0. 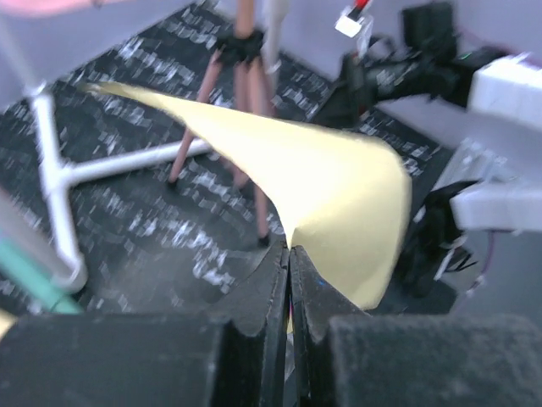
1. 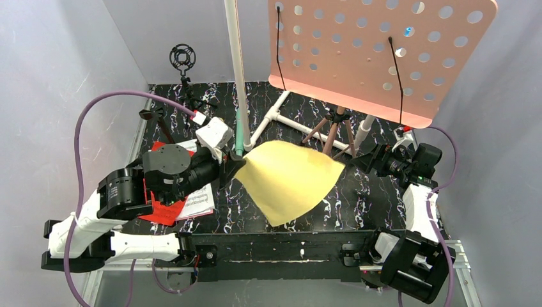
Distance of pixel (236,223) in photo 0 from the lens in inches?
25.0 inches

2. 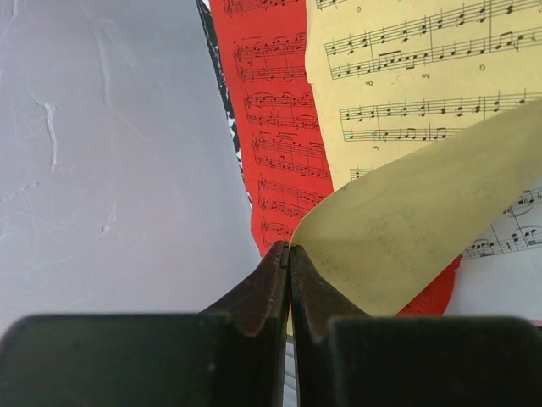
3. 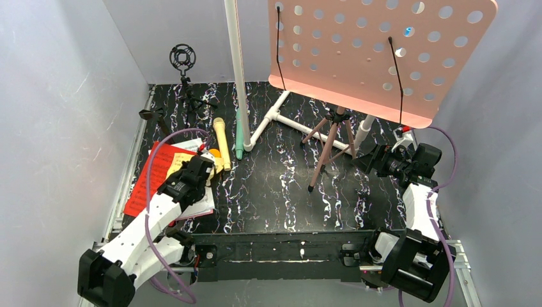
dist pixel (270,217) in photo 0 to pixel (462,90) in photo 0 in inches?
14.1 inches

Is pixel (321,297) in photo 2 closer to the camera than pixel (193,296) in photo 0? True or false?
True

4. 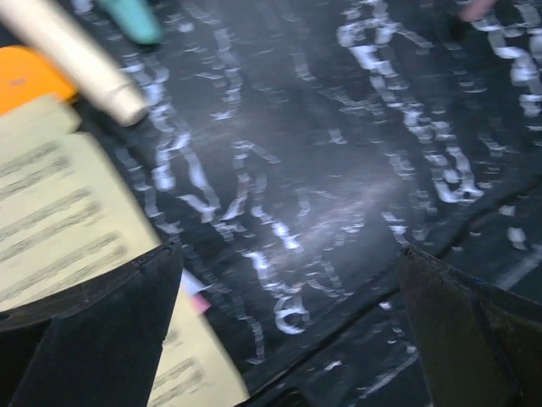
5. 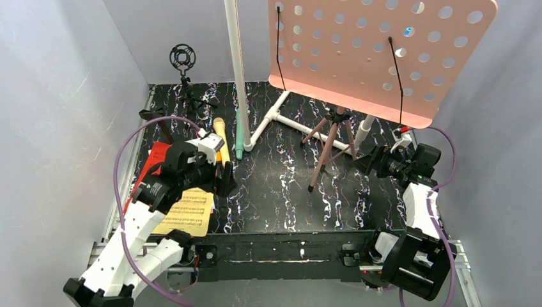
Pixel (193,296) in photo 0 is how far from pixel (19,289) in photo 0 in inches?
9.8 inches

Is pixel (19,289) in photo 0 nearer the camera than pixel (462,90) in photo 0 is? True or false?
False

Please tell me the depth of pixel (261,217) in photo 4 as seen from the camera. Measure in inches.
13.1 inches

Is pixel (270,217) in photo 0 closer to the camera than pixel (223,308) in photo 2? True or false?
False

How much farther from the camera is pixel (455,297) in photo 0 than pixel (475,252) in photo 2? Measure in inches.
15.7 inches

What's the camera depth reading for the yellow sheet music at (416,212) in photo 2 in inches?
6.1 inches

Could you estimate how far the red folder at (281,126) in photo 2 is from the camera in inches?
11.6 inches

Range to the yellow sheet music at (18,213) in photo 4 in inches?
11.6 inches

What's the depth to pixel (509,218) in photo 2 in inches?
7.1 inches

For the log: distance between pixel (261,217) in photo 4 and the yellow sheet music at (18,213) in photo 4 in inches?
7.5 inches

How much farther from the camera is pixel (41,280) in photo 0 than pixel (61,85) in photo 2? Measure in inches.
7.6 inches

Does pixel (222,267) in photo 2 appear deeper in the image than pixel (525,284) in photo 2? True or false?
True

